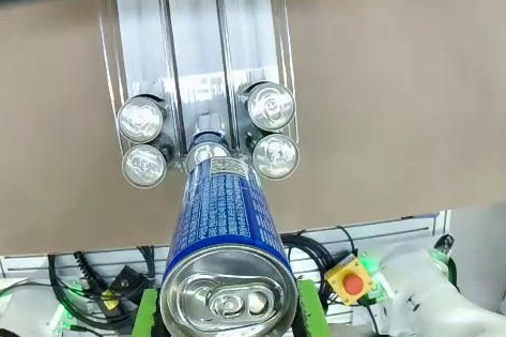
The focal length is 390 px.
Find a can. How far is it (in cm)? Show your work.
Position in the image: (208, 144)
Opposite edges: (187, 156), (224, 140)
Size in pixels = sqrt((224 - 187)**2 + (156 - 140)**2) = 40 px
True size ~ 4.7 cm
Depth = focal length * true size / size in pixels = 390 * 4.7 / 40 = 45.8 cm
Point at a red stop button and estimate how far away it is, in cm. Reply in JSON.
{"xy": [353, 284], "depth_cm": 68.9}
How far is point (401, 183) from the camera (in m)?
0.569
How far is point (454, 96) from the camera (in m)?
0.518
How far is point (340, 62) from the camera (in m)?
0.509
